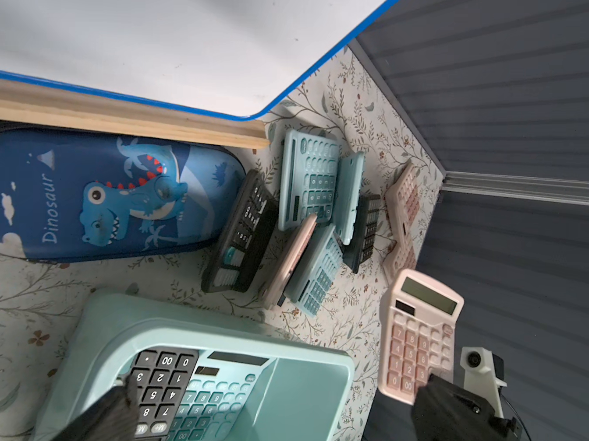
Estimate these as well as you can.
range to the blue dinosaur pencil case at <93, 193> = 22 centimeters
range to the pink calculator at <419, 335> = 37 centimeters
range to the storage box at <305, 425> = 35 centimeters
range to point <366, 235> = 53 centimeters
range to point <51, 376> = 25 centimeters
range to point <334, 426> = 34 centimeters
